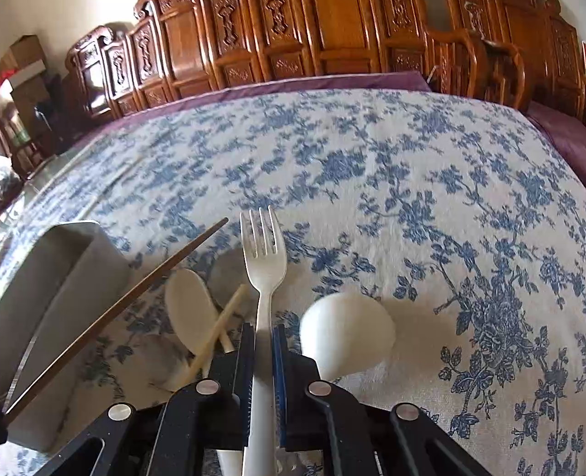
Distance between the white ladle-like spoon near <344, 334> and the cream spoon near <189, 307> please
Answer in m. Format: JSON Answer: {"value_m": 0.103}
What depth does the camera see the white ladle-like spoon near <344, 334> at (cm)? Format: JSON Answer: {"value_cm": 13.5}
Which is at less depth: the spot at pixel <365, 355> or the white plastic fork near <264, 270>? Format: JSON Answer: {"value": "spot at pixel <365, 355>"}
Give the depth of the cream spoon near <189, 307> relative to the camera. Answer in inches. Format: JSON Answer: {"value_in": 6.8}
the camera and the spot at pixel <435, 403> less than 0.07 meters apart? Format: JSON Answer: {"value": false}
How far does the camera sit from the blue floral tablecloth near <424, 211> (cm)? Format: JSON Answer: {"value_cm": 22.2}
